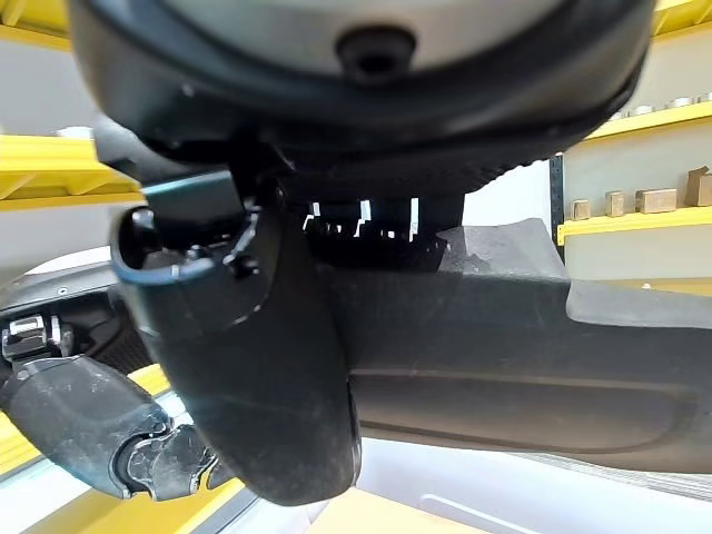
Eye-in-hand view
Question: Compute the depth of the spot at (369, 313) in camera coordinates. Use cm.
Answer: About 8.6 centimeters.

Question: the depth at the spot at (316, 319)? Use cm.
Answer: Maybe 8.0 centimeters.

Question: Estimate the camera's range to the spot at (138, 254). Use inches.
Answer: It's 2.8 inches away.

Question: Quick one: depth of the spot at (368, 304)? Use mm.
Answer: 85 millimeters from the camera.

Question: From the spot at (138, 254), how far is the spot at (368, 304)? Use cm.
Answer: Straight line: 5.2 centimeters.

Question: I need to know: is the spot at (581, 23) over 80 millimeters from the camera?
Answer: nope

